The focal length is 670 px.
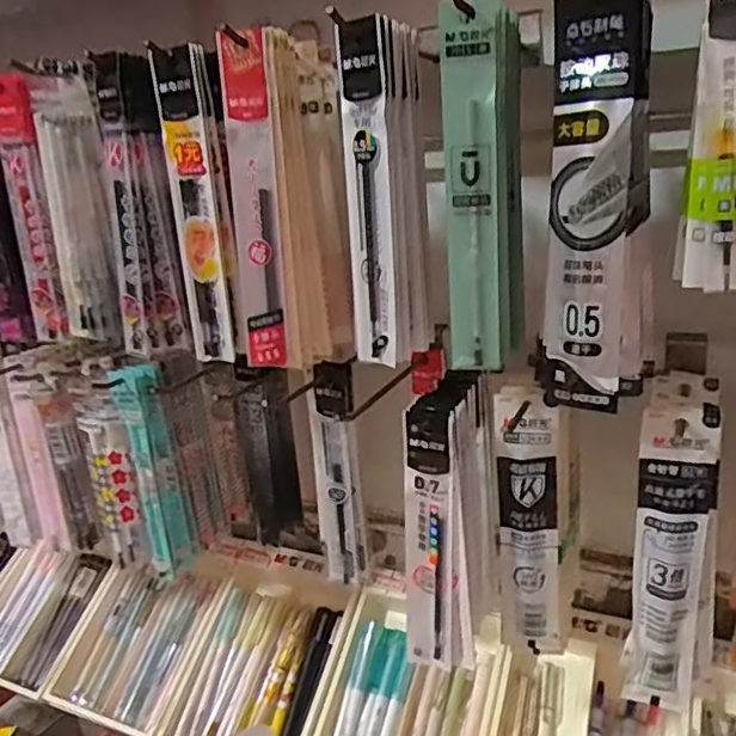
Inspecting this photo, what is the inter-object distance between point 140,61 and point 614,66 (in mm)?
250

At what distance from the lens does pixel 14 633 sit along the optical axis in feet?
2.33

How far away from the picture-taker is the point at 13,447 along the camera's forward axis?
22.63 inches

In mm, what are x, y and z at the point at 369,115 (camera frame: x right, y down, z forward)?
(1, -127, 336)

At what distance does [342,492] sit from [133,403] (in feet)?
0.54

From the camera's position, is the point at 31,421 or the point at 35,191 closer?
the point at 35,191

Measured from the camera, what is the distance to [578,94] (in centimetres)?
29.8

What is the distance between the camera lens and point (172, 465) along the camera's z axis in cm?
52.1

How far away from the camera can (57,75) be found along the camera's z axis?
1.398 ft

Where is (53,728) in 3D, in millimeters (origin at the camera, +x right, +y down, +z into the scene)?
(-399, 457, 849)

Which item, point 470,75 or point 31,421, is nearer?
point 470,75

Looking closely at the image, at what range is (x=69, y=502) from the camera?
545 mm

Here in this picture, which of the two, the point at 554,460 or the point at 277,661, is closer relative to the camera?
the point at 554,460

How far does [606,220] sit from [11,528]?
55.8 cm

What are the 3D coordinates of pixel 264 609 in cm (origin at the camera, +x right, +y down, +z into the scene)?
(-9.9, 23.2, 64.0)

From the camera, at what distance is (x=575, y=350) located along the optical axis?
319 millimetres

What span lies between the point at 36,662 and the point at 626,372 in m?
0.66

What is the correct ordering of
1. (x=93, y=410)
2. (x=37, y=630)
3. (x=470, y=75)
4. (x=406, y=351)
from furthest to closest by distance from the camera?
(x=37, y=630), (x=93, y=410), (x=406, y=351), (x=470, y=75)

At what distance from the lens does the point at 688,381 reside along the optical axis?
0.39 m

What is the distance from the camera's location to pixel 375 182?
0.34 metres

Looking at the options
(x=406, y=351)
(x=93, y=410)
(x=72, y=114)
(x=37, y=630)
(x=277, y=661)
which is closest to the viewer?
(x=406, y=351)

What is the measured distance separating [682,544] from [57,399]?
43.9cm

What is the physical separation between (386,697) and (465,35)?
49.6cm
